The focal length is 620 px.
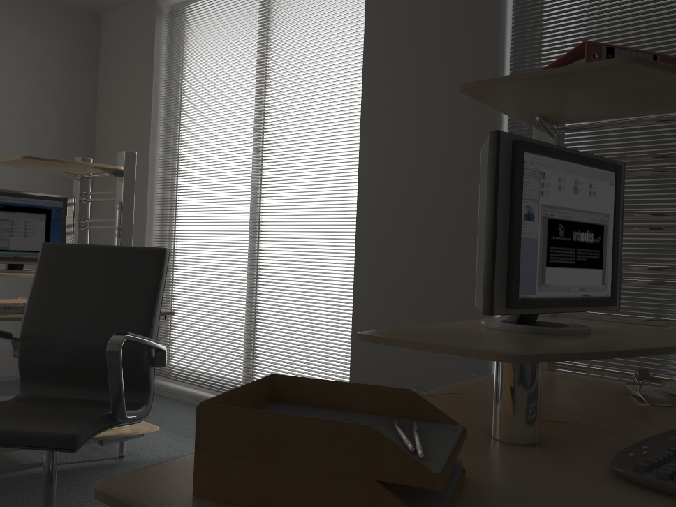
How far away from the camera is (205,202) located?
431 centimetres

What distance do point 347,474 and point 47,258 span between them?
6.31 ft

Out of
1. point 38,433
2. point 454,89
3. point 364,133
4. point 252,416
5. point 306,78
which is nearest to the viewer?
point 252,416

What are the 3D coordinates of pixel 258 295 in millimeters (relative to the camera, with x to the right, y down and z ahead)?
(-533, 281, 4124)

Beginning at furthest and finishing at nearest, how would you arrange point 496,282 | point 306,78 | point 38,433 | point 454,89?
1. point 306,78
2. point 454,89
3. point 38,433
4. point 496,282

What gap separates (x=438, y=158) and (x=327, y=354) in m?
1.38

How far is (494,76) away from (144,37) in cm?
301

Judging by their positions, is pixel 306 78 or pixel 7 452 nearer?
pixel 7 452

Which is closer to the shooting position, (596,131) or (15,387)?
(596,131)

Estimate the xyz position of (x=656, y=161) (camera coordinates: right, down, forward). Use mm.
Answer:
(1284, -371, 2515)

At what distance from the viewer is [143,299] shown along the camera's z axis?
7.20 ft

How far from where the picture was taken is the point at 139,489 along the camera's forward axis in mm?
785

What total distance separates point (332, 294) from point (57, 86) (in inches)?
119

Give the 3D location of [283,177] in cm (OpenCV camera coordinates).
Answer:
(-34, -47, 384)

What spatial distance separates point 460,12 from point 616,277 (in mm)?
1938

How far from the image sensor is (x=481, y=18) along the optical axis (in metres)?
2.95

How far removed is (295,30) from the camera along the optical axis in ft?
12.7

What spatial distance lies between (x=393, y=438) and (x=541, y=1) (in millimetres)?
2609

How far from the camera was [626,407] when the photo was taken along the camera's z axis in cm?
138

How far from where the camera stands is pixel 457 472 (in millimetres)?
831

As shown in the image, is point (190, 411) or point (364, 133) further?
point (190, 411)

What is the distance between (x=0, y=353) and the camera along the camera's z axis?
4.63 metres

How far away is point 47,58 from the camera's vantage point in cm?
483
